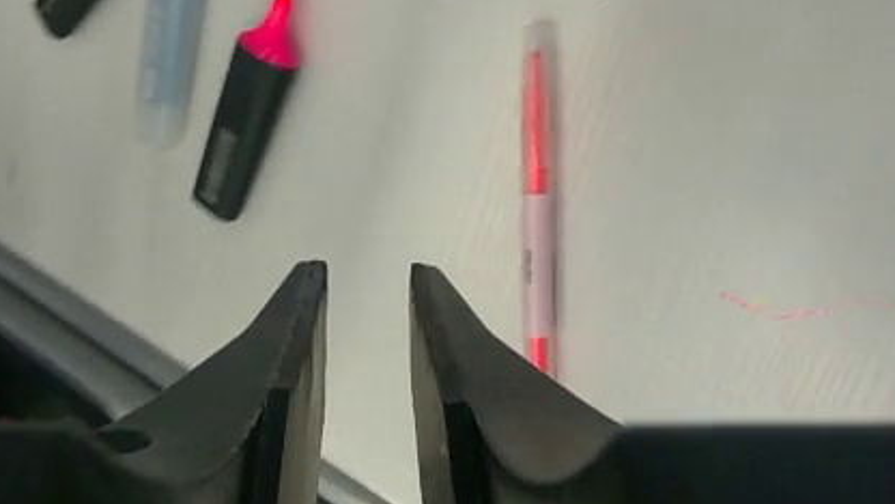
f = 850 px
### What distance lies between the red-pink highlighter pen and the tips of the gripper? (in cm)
13.9 centimeters.

